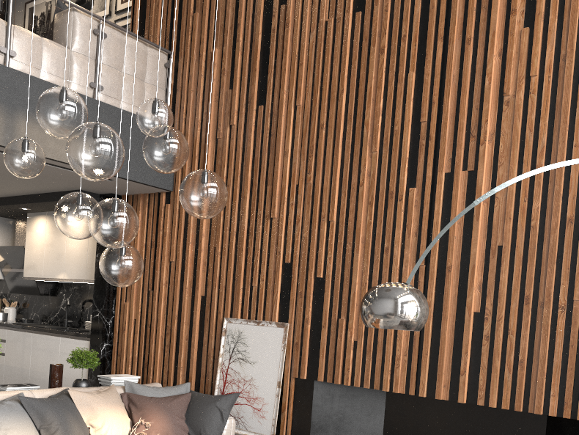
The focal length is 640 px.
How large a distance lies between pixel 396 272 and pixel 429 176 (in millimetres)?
725

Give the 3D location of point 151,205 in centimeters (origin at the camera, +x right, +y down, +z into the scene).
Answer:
(-140, -12, 658)

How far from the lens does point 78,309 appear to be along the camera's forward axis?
788 centimetres

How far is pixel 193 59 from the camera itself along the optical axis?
256 inches

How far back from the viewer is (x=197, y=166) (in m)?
6.28

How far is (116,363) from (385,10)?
4196 millimetres

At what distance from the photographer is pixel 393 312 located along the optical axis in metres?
2.88

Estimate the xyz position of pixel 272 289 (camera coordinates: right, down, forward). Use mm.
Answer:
(-147, 613, 5495)

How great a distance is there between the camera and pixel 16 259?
27.1 feet

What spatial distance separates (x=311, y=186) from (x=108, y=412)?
2435mm

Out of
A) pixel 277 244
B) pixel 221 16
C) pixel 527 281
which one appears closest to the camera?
pixel 527 281

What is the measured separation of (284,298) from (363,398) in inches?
42.0

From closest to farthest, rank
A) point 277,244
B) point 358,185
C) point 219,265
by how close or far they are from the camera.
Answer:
point 358,185, point 277,244, point 219,265

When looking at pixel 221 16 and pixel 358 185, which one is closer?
pixel 358 185

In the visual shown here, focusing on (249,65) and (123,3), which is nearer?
(249,65)

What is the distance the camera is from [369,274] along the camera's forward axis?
4.97 m

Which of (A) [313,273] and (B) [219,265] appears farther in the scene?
(B) [219,265]

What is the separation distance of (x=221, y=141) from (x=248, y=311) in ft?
5.28

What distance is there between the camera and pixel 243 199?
5.82m

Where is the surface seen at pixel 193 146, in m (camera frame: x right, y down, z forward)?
(-0.93, -0.67, 6.36)

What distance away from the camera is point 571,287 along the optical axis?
13.5 ft

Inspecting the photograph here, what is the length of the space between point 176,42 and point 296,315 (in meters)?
3.11

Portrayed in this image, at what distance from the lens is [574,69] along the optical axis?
14.3ft
